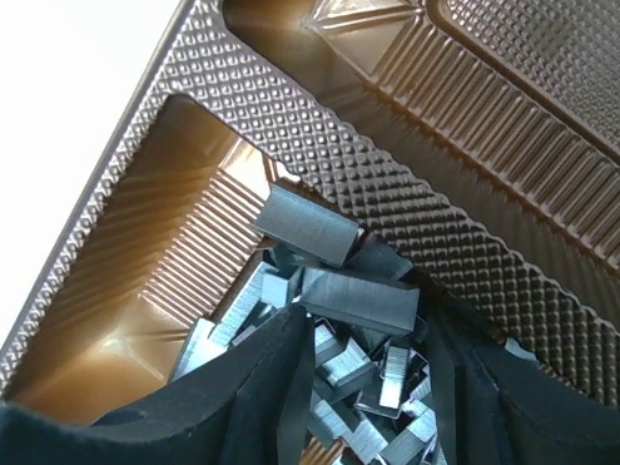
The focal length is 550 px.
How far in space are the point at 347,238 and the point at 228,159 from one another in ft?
0.133

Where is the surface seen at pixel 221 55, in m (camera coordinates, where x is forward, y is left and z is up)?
(0.108, 0.017, 0.034)

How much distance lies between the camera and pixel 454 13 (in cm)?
13.4

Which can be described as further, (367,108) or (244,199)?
(244,199)

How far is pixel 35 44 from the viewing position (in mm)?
171

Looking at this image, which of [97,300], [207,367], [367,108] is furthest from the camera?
[97,300]

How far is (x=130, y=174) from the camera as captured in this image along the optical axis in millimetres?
125

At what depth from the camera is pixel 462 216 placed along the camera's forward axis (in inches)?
4.02

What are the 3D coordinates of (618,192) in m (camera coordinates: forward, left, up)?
(0.131, -0.080, 0.011)

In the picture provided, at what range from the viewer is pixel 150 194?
5.52 inches

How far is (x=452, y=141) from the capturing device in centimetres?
14.0

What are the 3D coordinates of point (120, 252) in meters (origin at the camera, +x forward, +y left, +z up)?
(0.148, 0.048, -0.005)

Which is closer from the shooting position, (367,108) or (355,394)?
(367,108)

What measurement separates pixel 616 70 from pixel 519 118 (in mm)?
26

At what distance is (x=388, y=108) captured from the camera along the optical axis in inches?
5.49

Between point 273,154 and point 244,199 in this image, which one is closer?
point 273,154

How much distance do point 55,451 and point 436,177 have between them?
0.288 ft

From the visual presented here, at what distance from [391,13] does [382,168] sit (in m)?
0.056

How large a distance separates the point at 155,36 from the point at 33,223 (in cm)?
7.5

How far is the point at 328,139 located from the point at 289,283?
6.0 cm

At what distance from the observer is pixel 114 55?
0.540 ft

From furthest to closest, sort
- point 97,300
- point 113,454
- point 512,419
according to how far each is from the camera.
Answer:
point 97,300, point 512,419, point 113,454

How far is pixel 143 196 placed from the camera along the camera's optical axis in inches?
5.39
